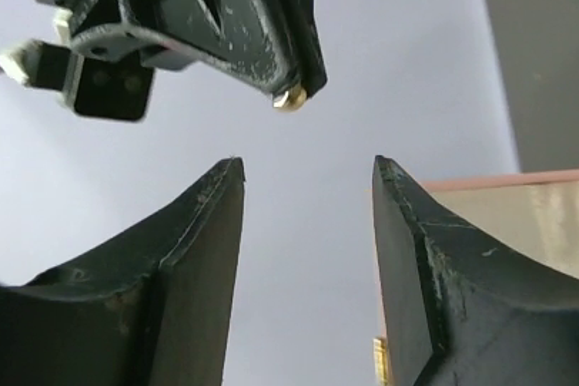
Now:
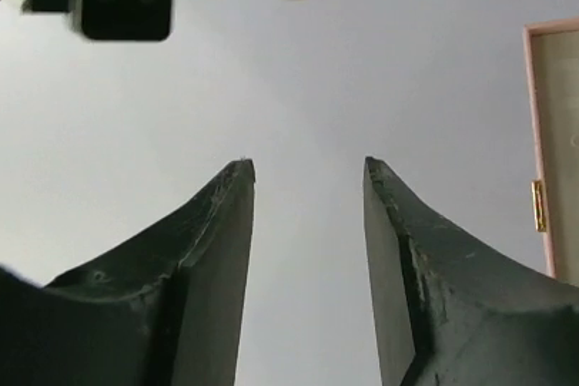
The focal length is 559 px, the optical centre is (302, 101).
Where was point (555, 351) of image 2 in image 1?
on the gripper
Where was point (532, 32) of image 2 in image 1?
hidden
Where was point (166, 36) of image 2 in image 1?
moved
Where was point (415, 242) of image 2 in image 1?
on the gripper
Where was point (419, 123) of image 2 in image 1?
[279, 269]
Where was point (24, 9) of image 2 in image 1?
moved
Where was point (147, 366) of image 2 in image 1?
on the gripper
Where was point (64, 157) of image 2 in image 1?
out of view
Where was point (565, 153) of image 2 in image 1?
hidden
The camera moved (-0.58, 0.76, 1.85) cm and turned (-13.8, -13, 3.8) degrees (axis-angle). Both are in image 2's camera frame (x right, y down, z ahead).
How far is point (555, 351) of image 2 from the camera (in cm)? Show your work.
In image 1: it moves with the camera, so can't triangulate
Depth by eye ≈ 4.0 cm
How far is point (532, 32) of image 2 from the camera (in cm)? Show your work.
In image 1: hidden, so can't triangulate
Depth by eye ≈ 35.4 cm
